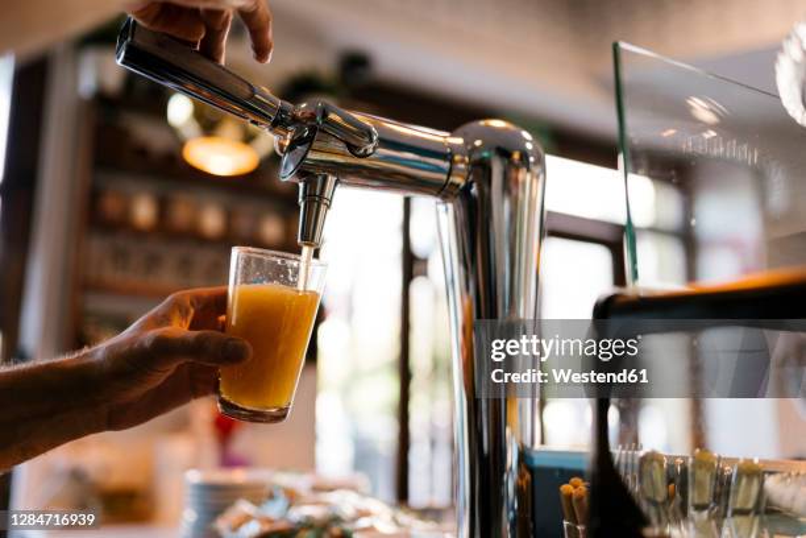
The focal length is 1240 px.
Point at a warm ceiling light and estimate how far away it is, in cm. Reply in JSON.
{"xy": [216, 137], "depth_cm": 285.1}
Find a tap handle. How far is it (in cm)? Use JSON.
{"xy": [194, 74], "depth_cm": 80.8}
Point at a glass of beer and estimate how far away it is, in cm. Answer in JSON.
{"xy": [269, 330], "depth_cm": 91.4}
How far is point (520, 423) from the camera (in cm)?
86.4
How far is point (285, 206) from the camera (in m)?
3.95
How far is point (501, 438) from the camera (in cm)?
85.5
